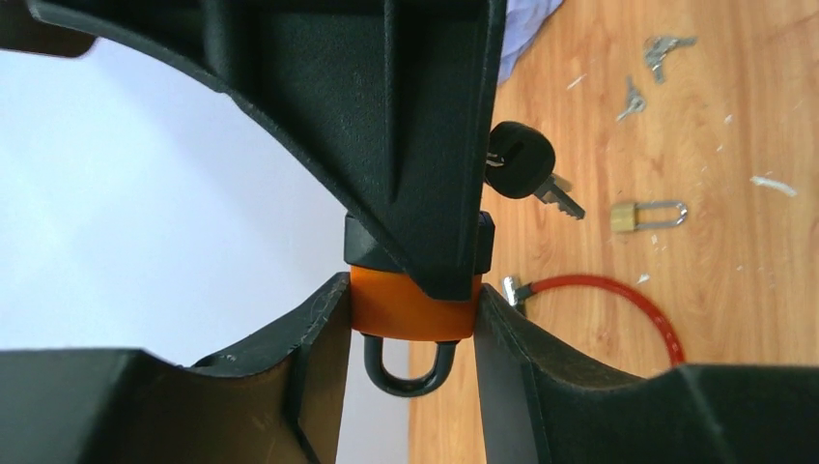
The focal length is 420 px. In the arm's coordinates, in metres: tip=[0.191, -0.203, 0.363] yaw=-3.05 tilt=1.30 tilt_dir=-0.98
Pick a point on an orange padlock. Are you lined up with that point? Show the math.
Orange padlock: pixel (410, 309)
Where the gripper would land if lowered vertically: (806, 296)
Offset right in the picture: about 0.016 m, ignoring height (the point only appears left of the landing spot because of the viewpoint)
Offset up in the picture: about -0.007 m
Picture right, in the arm's axes = (cos(yaw), sin(yaw)) = (cos(-3.05), sin(-3.05)) = (-0.996, -0.091)
Picture up, in the arm's axes = (-sin(yaw), cos(yaw)) = (0.091, -0.996)
Move = offset right * picture right + offset up * picture up = 0.016 * (-0.996, -0.091) + (-0.007) * (0.091, -0.996) = (-0.017, 0.006) m
Goal = tip + move = (0.191, -0.203) + (-0.017, 0.006) = (0.174, -0.197) m
Length of the move = sqrt((-0.017)^2 + 0.006^2) = 0.018 m
Lined up (within 0.02 m)? 0.018 < 0.02, so yes
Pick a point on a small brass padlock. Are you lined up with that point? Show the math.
Small brass padlock: pixel (628, 216)
Where the gripper would land if lowered vertically: (806, 296)
Offset right in the picture: about -0.132 m
Offset up in the picture: about 0.081 m
Picture right, in the arm's axes = (cos(yaw), sin(yaw)) = (cos(-3.05), sin(-3.05)) = (-0.996, -0.091)
Picture up, in the arm's axes = (-sin(yaw), cos(yaw)) = (0.091, -0.996)
Move = offset right * picture right + offset up * picture up = -0.132 * (-0.996, -0.091) + 0.081 * (0.091, -0.996) = (0.139, -0.069) m
Goal = tip + move = (0.191, -0.203) + (0.139, -0.069) = (0.330, -0.272) m
Length of the move = sqrt(0.139^2 + (-0.069)^2) = 0.155 m
Lined up (within 0.02 m)? 0.155 >= 0.02, so no
